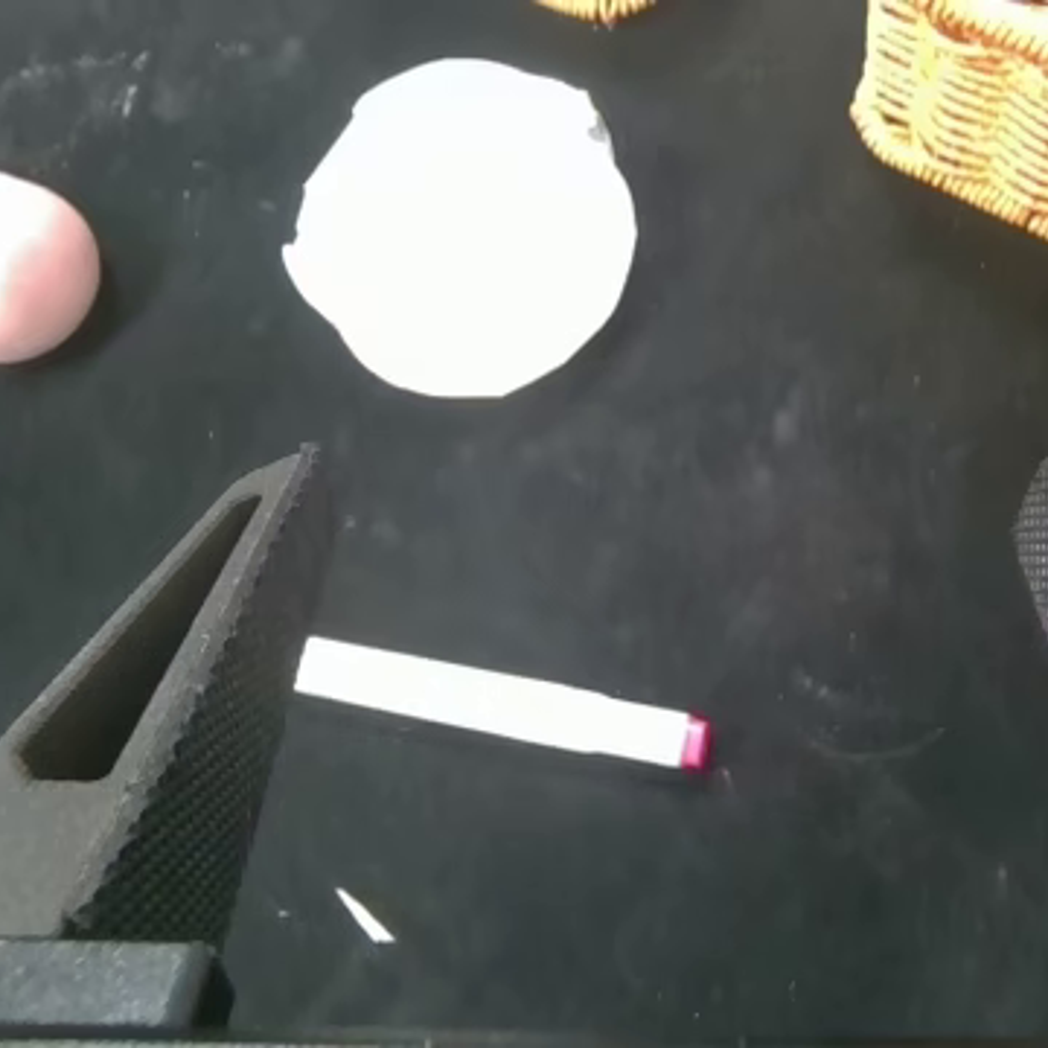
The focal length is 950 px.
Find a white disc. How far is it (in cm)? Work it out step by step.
Pixel: (458, 251)
Endpoints: (412, 387), (521, 74)
Apparent size = sqrt((521 - 412)**2 + (387 - 74)**2) = 331 px
Actual size ~ 10.1 cm
Distance = focal length * actual size / apparent size = 950 * 10.1 / 331 = 29.0 cm
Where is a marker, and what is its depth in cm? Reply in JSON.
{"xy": [499, 703], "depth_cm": 25.8}
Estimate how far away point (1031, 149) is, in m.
0.246
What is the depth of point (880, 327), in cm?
27.4
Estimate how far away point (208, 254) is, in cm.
34.2
